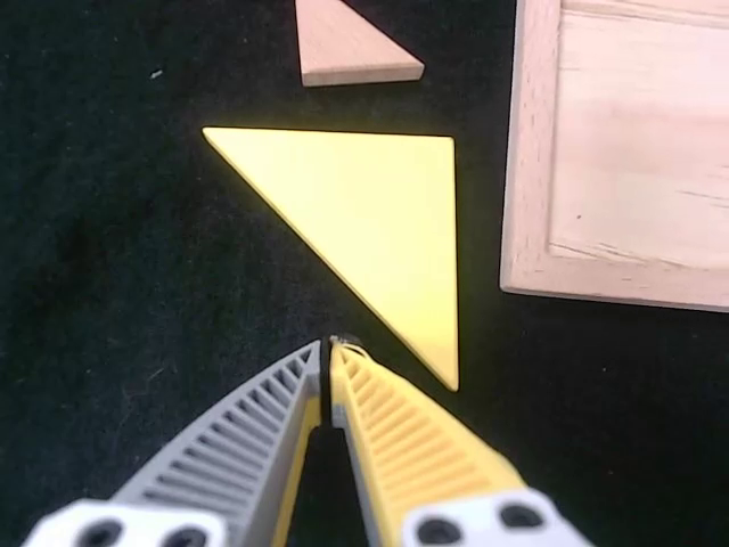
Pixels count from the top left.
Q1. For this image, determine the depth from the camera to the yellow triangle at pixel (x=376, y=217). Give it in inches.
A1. Roughly 5.6 in.

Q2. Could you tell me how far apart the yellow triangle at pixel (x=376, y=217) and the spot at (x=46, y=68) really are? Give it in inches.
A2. My estimate is 4.0 in.

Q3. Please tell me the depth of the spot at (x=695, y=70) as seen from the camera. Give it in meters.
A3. Roughly 0.147 m from the viewpoint.

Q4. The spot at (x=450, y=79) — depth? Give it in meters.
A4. About 0.146 m.

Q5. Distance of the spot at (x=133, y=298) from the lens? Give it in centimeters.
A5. Roughly 13.9 cm from the viewpoint.

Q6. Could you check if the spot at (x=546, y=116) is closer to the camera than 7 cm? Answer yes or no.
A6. no

